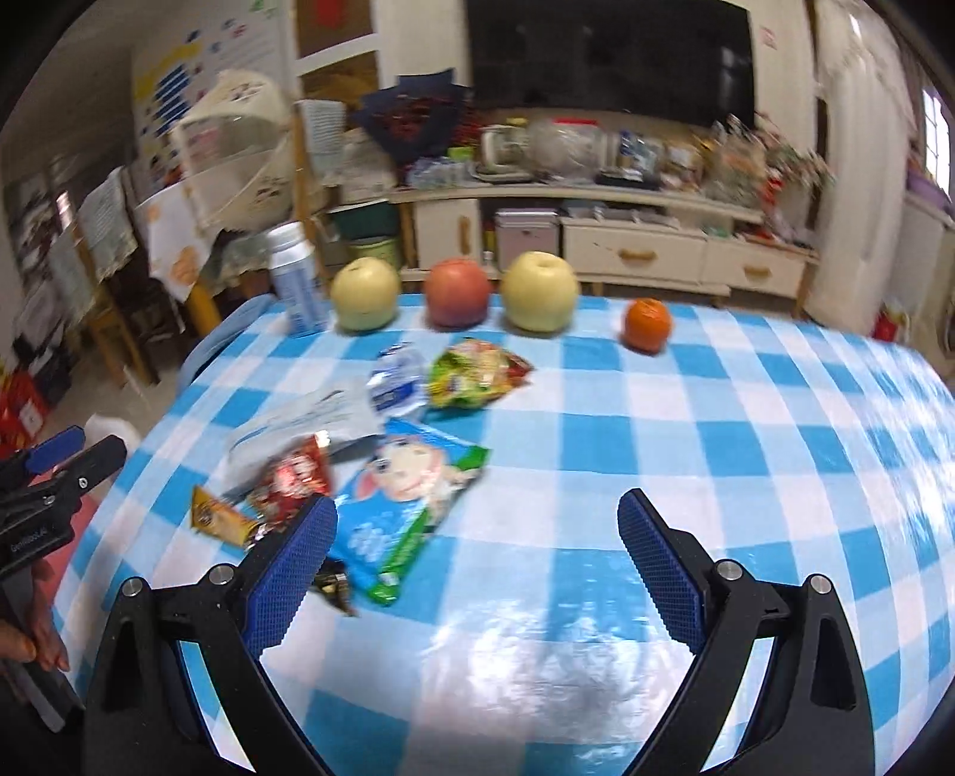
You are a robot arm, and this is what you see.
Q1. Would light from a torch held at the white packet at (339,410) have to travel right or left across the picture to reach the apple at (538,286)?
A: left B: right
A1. B

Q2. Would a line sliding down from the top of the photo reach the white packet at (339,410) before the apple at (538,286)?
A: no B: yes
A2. A

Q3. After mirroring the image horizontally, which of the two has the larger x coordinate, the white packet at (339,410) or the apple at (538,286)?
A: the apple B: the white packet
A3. B

